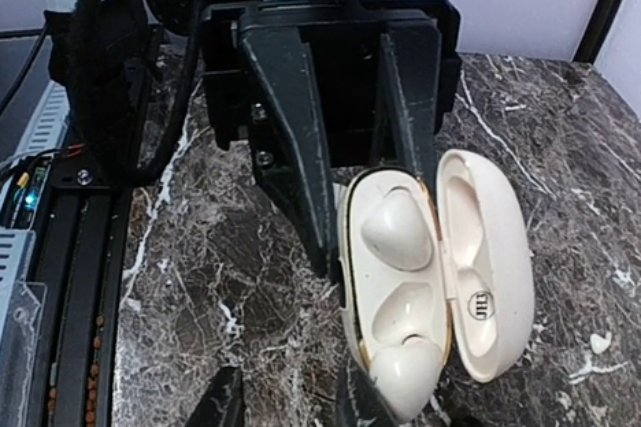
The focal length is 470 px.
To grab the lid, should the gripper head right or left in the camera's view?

Right

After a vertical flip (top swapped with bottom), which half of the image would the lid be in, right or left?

Right

